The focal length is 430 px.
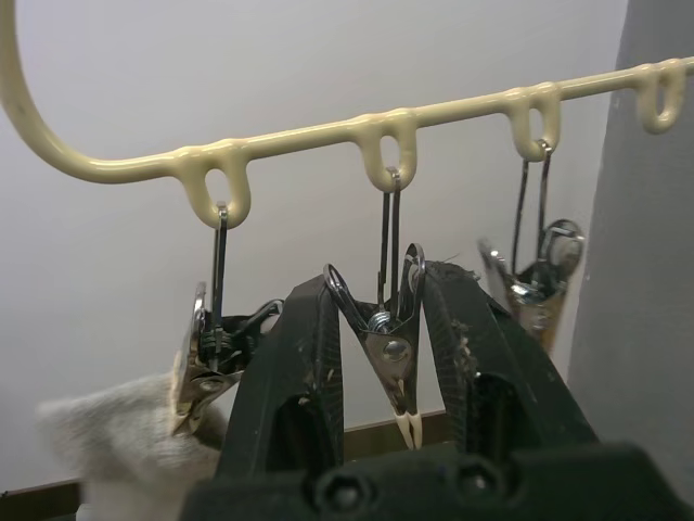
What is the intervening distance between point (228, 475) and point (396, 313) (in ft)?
0.20

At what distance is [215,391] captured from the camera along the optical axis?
14.0cm

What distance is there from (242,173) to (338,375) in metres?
0.07

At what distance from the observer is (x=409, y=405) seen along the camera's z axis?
130mm

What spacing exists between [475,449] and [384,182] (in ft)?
0.30

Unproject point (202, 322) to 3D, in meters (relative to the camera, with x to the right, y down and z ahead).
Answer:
(-0.049, 0.022, 0.138)

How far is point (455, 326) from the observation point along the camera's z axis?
7.7cm

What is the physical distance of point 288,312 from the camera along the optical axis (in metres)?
0.09

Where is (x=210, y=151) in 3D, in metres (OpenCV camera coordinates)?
(-0.040, -0.028, 0.118)

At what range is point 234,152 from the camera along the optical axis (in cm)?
11.8

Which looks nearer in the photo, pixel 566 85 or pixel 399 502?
pixel 399 502

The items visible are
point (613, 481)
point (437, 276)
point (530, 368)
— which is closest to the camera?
point (613, 481)

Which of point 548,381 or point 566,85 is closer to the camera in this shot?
point 548,381

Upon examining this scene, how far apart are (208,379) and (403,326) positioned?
69 mm

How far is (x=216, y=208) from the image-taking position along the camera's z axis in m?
0.13

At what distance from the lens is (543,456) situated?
0.05 meters

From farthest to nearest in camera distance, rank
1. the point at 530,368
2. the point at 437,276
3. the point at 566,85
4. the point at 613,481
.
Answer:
the point at 566,85 > the point at 437,276 > the point at 530,368 > the point at 613,481

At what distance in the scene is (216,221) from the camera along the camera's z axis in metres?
0.13

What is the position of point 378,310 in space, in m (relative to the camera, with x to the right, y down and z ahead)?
(0.005, 0.014, 0.113)

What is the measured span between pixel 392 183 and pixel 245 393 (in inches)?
3.52

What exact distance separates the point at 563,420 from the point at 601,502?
1.6 cm

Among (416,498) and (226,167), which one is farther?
(226,167)

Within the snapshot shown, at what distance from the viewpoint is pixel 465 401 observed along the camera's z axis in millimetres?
68
